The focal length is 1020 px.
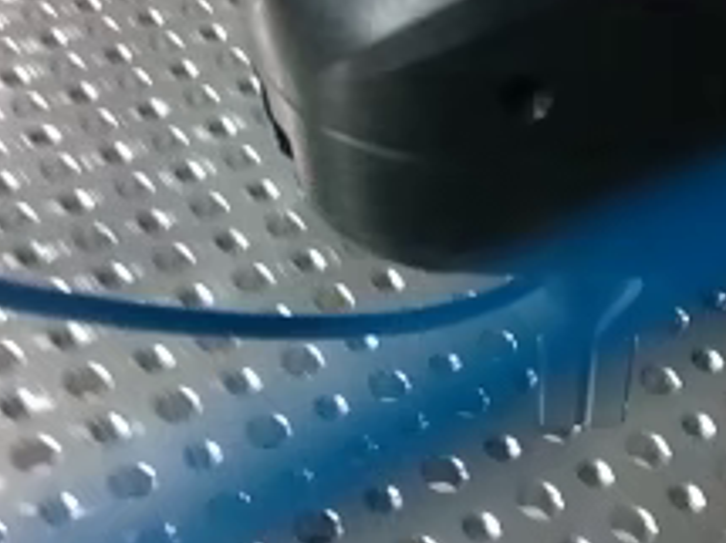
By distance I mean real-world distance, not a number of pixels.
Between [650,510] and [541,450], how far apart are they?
26 mm

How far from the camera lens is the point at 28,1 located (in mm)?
328

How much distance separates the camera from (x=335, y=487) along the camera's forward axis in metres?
0.210

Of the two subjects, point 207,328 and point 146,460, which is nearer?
point 146,460

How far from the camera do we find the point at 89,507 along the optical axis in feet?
0.679

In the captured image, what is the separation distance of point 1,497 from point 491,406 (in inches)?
3.92

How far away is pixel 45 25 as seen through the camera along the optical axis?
12.60 inches

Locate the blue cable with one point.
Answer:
(116, 308)

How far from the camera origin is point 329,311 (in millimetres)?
244

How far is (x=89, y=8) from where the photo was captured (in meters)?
0.332

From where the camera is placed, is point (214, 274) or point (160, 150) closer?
point (214, 274)

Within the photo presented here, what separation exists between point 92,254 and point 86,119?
2.06 inches

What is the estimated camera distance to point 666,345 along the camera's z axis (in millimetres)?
236

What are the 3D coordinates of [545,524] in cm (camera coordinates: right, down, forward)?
(3.7, 5.1, 20.3)

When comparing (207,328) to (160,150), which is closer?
(207,328)

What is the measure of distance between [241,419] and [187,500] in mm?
21

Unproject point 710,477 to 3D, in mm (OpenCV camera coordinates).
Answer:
(74, 44, 210)

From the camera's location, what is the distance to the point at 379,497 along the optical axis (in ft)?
0.683
